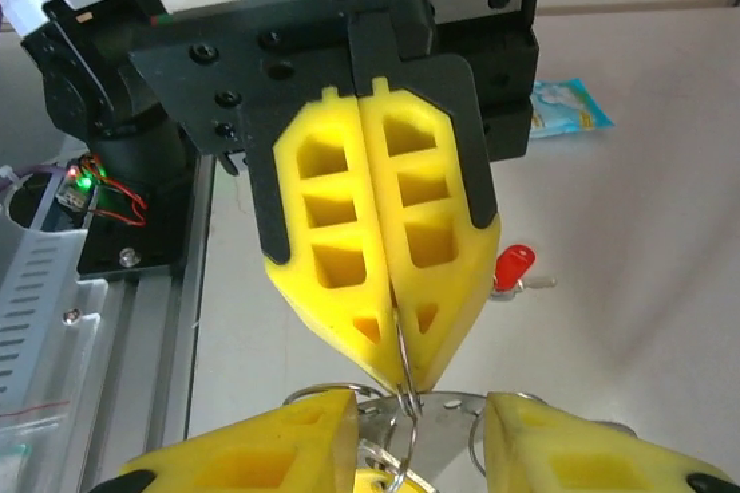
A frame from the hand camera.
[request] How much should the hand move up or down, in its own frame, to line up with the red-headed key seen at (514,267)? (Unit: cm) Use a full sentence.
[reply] The TCP, moving up or down in the gripper frame to center on the red-headed key seen at (514,267), needs to go 12.2 cm down.
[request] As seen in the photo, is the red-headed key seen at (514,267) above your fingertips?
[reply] Yes.
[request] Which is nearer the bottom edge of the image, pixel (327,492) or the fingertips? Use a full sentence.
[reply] Pixel (327,492) is nearer the bottom of the image than the fingertips.
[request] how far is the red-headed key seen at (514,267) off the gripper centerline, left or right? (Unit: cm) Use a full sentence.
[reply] Measured sideways from the fingers, the position of the red-headed key seen at (514,267) is 6.6 cm right.
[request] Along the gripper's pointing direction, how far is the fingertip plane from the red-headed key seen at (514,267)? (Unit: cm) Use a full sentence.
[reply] Counting only the direction the gripper points, the red-headed key seen at (514,267) is ahead of the jaw tips by 25.5 cm.
